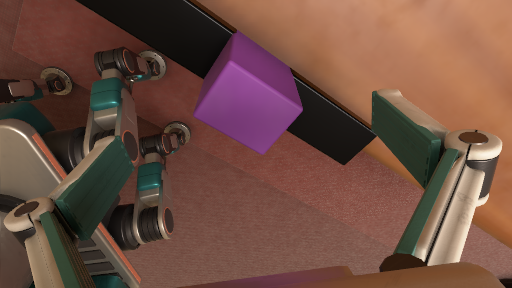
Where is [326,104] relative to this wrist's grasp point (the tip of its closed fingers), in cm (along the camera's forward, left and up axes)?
(4.8, -5.9, 2.2)

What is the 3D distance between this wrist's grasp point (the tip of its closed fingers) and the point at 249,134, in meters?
0.003

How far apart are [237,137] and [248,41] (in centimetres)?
6.8

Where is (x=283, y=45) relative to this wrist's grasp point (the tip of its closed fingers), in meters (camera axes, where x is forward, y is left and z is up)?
(0.036, -0.025, 0.063)

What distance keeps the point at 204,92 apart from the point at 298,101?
0.054m

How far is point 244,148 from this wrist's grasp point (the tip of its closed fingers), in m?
0.963

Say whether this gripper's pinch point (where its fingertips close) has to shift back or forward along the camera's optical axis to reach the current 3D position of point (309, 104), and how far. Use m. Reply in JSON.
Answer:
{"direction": "forward", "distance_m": 0.048}

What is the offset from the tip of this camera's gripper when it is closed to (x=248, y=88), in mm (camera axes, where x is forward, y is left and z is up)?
(-16, -2, 22)

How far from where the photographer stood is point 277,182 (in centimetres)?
123.9

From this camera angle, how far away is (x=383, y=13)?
0.648 feet

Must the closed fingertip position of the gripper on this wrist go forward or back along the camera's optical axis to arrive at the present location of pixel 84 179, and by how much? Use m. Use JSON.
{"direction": "back", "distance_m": 0.037}

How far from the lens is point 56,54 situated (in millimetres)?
915

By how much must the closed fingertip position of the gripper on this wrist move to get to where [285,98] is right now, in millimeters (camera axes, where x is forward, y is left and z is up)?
(-12, -22, 18)

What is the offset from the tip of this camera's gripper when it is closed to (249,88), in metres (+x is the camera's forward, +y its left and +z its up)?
(-0.016, -0.002, 0.022)

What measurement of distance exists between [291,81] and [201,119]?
0.064 m

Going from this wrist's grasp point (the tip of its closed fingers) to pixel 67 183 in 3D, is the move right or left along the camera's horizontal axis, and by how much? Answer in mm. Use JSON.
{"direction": "left", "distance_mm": 78}

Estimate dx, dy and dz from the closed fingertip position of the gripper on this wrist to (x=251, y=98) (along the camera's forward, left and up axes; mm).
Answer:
(-13, -3, 17)

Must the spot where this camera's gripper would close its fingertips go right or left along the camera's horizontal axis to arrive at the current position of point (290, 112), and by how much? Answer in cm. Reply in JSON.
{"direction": "right", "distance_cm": 2.5}

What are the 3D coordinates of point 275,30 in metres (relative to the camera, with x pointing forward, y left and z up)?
(0.203, -0.013, 0.078)

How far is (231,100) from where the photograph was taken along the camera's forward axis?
0.524 feet
